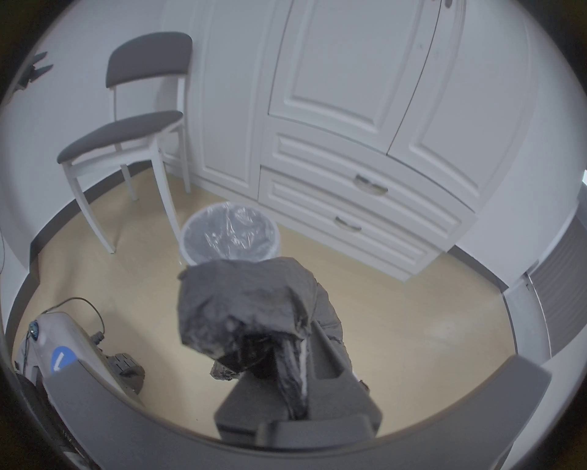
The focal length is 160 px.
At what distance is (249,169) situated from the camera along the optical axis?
618 mm

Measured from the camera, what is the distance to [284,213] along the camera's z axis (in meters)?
0.70

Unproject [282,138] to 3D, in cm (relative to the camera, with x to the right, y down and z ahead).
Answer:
(-3.6, -32.1, 47.7)

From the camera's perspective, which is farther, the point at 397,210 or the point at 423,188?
the point at 397,210

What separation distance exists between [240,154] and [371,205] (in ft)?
1.77

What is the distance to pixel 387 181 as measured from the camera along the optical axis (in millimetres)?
428

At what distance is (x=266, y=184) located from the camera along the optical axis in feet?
2.08

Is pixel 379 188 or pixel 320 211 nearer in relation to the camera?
pixel 379 188

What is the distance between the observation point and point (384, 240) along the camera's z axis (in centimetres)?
56.8

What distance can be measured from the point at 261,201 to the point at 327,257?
385 millimetres

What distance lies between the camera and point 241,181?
0.68 m

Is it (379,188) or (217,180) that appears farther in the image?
(217,180)

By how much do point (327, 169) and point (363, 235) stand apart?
0.963ft

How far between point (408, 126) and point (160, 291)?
0.90 metres

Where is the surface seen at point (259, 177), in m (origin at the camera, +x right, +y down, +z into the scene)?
(-0.142, -0.239, 0.624)

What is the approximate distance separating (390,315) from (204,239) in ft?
2.33

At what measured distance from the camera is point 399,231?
51.7cm

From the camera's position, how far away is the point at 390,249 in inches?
22.87

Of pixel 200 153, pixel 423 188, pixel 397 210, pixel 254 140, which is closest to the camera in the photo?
pixel 423 188

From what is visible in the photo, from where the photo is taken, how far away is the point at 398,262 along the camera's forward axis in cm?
60.2

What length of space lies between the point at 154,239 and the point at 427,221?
1042 mm

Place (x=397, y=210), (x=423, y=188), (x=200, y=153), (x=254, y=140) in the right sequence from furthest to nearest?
(x=200, y=153) > (x=254, y=140) > (x=397, y=210) > (x=423, y=188)

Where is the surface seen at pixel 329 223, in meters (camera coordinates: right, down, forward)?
(0.145, -0.048, 0.629)
